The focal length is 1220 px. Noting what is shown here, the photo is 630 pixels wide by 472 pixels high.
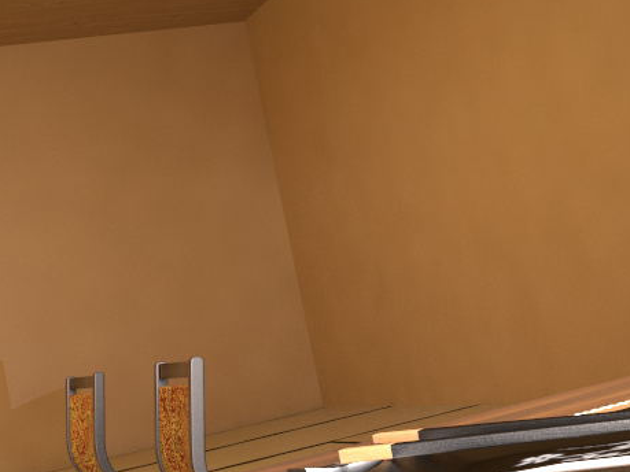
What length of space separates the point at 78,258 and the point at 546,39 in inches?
132

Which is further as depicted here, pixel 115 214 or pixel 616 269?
pixel 115 214

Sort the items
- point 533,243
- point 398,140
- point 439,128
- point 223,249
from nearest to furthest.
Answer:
point 533,243, point 439,128, point 398,140, point 223,249

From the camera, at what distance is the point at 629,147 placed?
4.62m

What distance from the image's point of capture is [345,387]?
288 inches

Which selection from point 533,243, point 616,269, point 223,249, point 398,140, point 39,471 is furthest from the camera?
point 223,249

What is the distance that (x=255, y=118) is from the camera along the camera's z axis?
25.5 ft

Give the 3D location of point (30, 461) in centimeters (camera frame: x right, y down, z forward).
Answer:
(-164, 130, 692)

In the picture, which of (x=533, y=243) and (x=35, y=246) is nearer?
(x=533, y=243)

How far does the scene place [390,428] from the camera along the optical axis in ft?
18.4

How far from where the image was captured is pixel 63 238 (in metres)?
7.18

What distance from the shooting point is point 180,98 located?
7.59 meters

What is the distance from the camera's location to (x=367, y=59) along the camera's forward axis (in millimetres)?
6407

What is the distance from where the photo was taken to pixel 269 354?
7.58 m

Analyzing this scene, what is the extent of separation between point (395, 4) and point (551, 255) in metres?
1.61

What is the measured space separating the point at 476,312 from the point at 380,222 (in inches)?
38.2

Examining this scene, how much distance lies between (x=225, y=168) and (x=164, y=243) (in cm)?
63

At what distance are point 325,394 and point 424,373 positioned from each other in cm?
136

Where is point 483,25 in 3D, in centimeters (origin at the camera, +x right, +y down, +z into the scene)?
(73, -91, 538)

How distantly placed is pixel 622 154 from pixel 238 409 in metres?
3.51

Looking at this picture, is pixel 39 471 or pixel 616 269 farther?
pixel 39 471

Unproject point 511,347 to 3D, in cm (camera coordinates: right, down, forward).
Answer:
(90, 51, 556)

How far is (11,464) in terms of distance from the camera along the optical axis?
6.88 m
